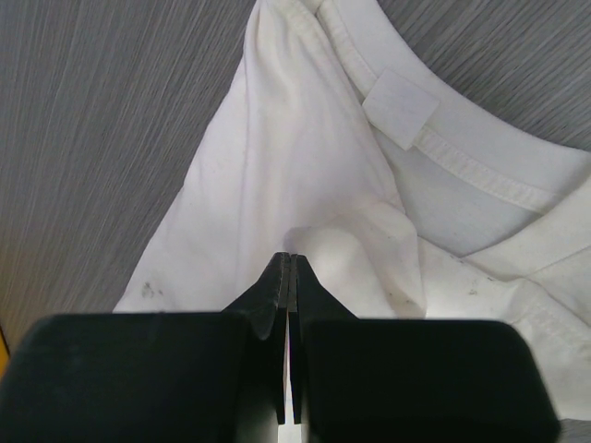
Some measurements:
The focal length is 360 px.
In this picture, how far from the camera is point x=252, y=247? In centimeters, please.
23.3 centimeters
For this image, determine the depth of the collar located at x=480, y=176. In centimeters, please.
16.4 centimeters
In this image, which is closer: point x=323, y=163 or point x=153, y=188?
point x=323, y=163
